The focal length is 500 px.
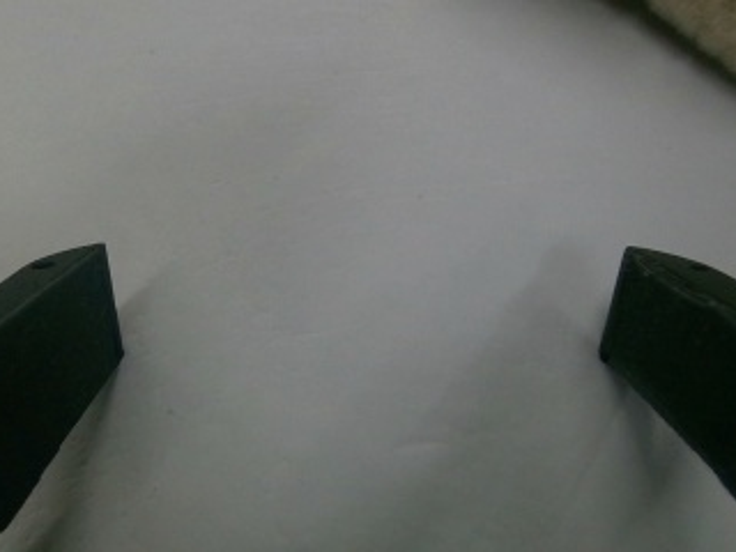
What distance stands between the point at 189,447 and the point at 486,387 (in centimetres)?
5.4

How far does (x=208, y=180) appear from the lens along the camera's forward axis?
0.11 m

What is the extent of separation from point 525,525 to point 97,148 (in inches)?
4.51

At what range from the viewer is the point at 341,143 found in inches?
4.49

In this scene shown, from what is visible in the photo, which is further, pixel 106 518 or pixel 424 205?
pixel 424 205

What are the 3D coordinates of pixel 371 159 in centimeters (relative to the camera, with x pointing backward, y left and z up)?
(-11.3, -0.1, 2.6)

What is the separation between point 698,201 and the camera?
11.6cm

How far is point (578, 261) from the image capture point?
4.21 inches

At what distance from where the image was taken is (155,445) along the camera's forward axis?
84mm

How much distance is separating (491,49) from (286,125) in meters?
0.06

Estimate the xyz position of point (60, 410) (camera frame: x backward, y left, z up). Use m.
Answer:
(-0.066, 0.043, -0.019)

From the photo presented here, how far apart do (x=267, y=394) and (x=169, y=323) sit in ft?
0.08

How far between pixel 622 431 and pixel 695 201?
57mm

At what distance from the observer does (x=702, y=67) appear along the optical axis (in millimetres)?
134

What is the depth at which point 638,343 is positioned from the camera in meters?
0.08

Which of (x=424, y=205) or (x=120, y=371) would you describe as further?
(x=424, y=205)

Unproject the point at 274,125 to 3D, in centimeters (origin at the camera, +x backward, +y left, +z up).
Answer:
(-11.5, 2.2, 3.5)

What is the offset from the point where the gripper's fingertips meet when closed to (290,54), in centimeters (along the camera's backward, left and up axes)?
(-1.1, 2.1, 6.2)

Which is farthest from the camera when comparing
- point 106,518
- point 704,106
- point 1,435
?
point 704,106

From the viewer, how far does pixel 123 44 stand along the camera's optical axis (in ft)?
0.40

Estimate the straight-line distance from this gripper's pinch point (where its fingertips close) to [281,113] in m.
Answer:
0.05

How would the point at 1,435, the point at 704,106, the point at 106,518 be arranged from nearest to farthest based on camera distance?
the point at 1,435 < the point at 106,518 < the point at 704,106

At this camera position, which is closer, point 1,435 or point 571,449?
point 1,435

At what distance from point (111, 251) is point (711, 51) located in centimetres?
15.1

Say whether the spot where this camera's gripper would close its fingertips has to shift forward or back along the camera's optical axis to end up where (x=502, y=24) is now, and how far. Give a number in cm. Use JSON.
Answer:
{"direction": "forward", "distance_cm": 2.1}

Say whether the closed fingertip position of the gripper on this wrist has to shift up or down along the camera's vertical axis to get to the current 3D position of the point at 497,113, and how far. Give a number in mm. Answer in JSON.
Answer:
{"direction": "up", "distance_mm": 45}

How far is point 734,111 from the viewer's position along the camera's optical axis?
12.8cm
